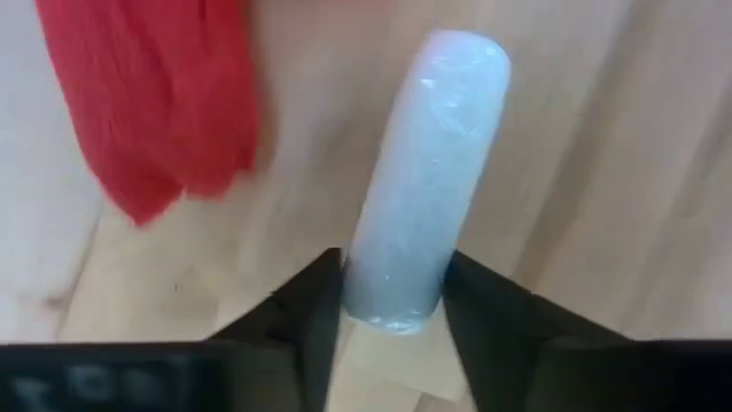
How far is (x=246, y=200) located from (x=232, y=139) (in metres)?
0.027

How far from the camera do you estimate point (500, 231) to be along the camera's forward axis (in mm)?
117

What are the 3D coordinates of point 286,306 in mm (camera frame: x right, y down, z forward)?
(-15, 19, 70)

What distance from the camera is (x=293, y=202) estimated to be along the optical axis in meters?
0.112

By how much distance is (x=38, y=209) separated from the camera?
4.25 inches

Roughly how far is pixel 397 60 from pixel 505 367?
0.276 ft

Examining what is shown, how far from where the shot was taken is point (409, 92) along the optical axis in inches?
3.51

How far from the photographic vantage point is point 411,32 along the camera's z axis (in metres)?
0.108

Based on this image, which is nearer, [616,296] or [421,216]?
[421,216]

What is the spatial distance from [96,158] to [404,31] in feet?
0.275

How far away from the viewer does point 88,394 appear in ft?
0.117

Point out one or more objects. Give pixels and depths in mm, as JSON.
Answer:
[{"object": "pale whitish tube", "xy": [426, 172], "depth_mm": 88}]

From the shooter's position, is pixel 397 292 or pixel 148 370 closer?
pixel 148 370

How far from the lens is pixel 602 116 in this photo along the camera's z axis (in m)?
0.114

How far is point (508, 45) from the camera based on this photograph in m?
0.110

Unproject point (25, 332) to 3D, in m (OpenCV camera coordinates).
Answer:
(-0.104, 0.039, 0.113)

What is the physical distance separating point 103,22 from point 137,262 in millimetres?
70

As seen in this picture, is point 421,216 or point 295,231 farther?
point 295,231
